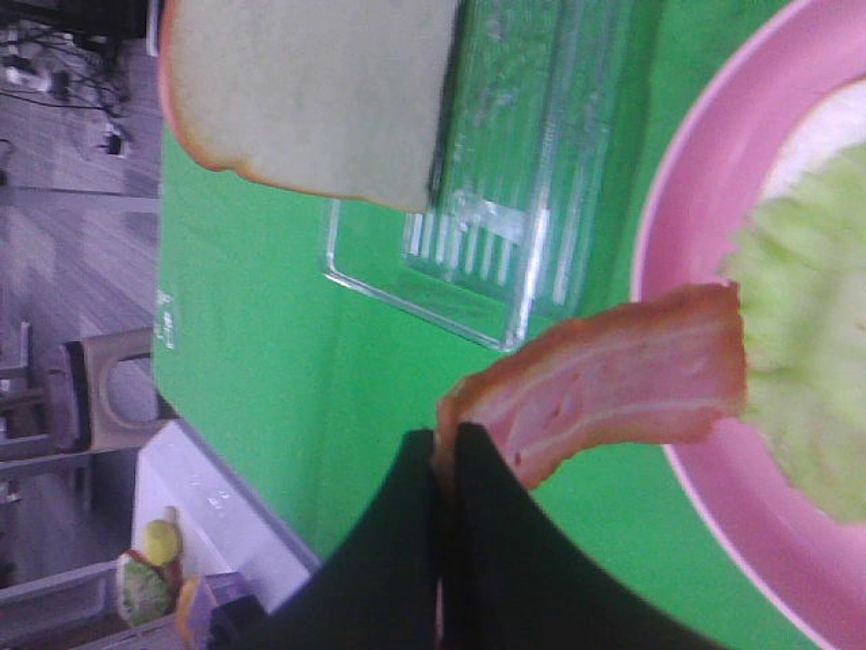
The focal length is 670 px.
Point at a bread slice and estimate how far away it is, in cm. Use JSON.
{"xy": [302, 95], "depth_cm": 29.6}
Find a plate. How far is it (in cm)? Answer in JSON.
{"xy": [804, 558], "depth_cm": 21.2}
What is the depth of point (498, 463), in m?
0.10
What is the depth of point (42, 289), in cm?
327.8
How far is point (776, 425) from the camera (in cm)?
21.3
